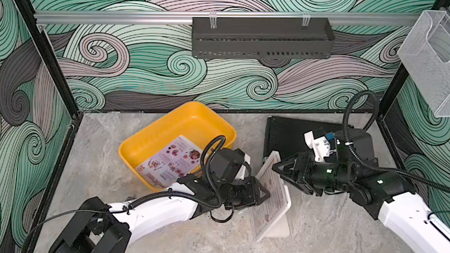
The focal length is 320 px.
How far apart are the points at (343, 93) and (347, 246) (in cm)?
58.2
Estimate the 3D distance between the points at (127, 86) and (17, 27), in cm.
37.5
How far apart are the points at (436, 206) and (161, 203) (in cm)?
87.8
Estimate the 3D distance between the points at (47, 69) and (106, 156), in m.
0.35
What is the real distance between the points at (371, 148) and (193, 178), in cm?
35.0
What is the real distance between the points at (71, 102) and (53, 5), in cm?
37.4
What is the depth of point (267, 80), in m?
1.19
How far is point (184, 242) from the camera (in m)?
0.91
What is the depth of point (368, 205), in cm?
56.7
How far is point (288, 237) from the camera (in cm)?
90.9
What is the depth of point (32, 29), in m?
0.99
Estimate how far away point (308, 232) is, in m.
0.93
